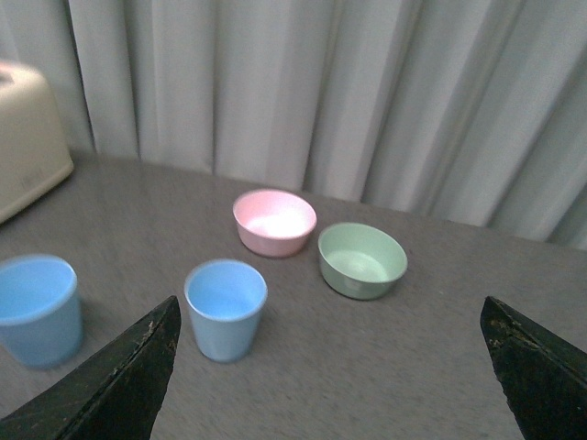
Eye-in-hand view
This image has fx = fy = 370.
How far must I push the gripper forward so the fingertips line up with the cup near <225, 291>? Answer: Moving straight along its axis, the tool tip reaches the level of the cup near <225, 291> after 23.1 cm.
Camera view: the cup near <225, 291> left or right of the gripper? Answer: Horizontally, the cup near <225, 291> is offset from the gripper to the left.
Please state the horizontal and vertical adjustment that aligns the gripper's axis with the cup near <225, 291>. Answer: The sideways and vertical offset from the gripper's axis to the cup near <225, 291> is 8.3 cm to the left and 19.2 cm down.
